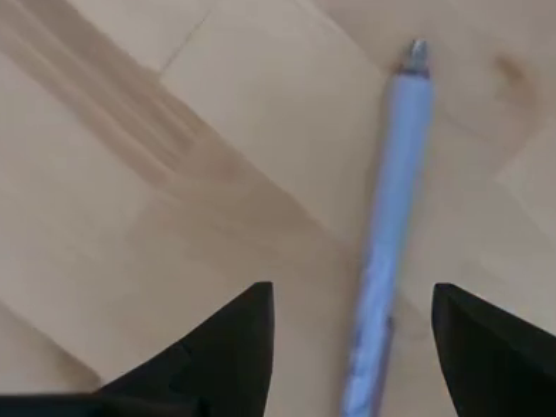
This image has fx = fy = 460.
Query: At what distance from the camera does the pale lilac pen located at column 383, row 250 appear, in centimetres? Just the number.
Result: 14.2
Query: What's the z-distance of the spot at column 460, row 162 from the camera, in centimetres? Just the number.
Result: 14.0
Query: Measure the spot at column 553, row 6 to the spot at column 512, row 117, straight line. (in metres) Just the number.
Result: 0.032
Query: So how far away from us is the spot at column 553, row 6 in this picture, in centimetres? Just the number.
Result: 12.8
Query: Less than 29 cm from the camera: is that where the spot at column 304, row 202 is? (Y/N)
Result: Y.
